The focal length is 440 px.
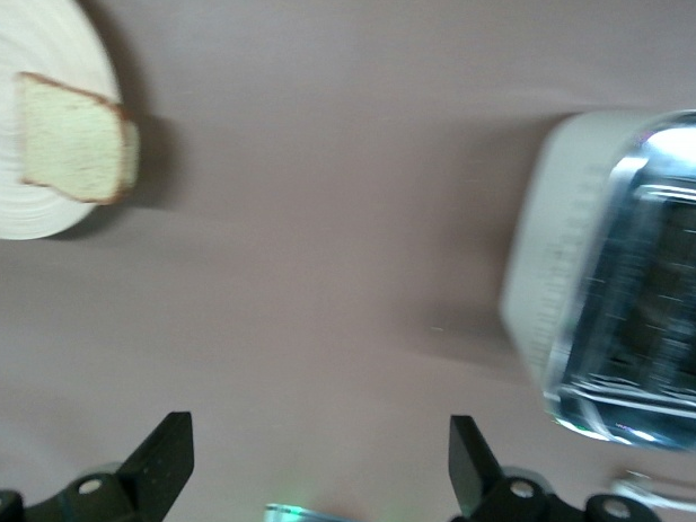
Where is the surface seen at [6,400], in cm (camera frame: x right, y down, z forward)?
(-49.3, 20.2, 62.9)

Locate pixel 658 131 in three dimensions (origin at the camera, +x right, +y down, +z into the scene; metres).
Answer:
(0.192, -0.081, 0.266)

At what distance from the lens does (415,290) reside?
0.504 metres

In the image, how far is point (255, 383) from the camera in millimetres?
571

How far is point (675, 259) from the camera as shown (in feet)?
0.978

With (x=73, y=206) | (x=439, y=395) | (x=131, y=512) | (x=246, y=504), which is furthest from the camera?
(x=246, y=504)

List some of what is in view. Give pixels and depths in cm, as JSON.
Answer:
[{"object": "bread", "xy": [68, 141], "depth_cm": 46.4}, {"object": "plate", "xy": [45, 26], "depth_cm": 44.6}, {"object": "toaster", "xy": [622, 285], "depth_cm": 29.4}]

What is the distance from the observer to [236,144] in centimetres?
47.7

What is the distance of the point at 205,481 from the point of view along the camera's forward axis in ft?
2.086

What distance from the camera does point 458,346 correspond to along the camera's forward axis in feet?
1.709

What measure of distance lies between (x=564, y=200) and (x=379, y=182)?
0.190 metres

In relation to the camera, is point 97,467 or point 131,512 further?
point 97,467

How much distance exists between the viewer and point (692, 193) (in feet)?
0.884

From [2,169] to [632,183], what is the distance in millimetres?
629

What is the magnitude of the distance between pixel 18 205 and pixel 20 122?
0.095 meters

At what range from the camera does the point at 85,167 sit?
0.463 metres

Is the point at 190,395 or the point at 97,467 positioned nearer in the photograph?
the point at 190,395

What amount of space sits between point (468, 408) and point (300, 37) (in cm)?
46.9
